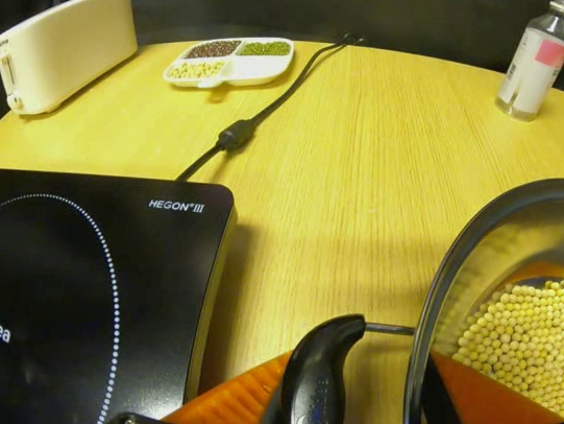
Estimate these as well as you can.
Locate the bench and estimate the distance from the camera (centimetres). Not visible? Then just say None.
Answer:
x=364, y=150, 27 cm
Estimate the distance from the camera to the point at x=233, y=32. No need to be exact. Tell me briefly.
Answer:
50 cm from the camera.
